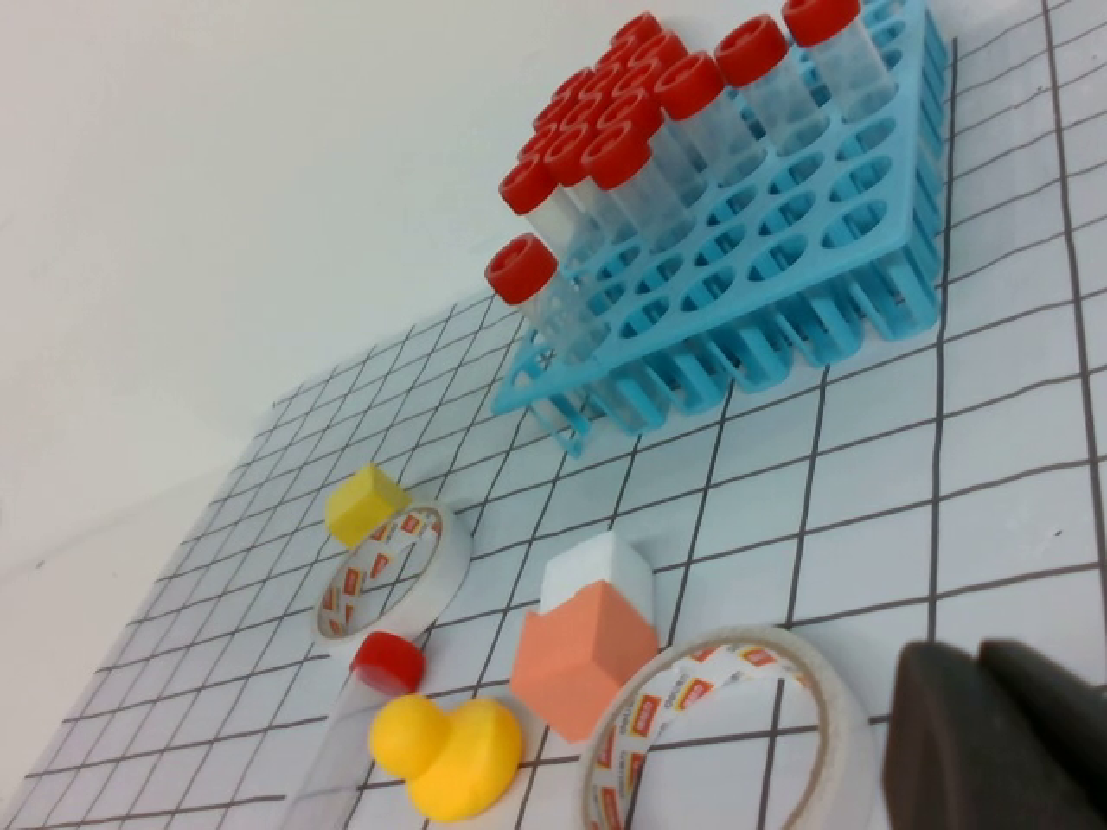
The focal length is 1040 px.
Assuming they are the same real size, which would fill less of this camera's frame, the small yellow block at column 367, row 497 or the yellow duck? the small yellow block
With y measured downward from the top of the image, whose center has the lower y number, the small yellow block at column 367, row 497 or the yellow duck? the small yellow block
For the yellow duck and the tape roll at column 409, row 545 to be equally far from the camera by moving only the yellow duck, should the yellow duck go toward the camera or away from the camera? away from the camera
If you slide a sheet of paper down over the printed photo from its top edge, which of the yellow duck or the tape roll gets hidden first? the tape roll
